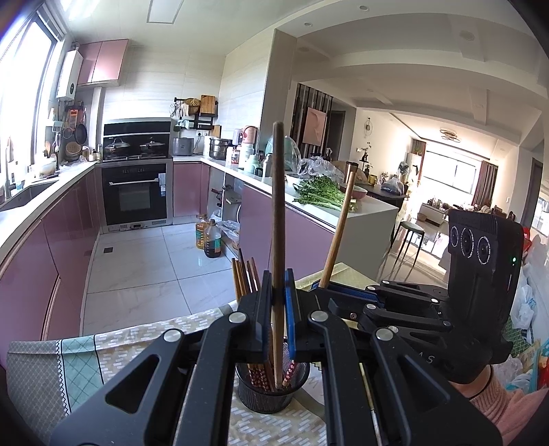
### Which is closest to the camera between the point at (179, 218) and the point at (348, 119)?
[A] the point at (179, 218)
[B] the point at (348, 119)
[A] the point at (179, 218)

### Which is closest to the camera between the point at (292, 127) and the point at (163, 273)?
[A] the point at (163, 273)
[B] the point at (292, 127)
[A] the point at (163, 273)

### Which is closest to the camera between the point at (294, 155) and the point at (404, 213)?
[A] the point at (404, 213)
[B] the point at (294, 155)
[B] the point at (294, 155)

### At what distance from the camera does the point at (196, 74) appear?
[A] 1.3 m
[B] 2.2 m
[B] 2.2 m

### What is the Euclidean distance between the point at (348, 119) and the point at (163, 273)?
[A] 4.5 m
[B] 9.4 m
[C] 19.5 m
[A] 4.5 m

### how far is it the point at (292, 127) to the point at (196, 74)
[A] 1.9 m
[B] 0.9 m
[A] 1.9 m

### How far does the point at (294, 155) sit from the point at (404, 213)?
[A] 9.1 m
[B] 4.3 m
[B] 4.3 m

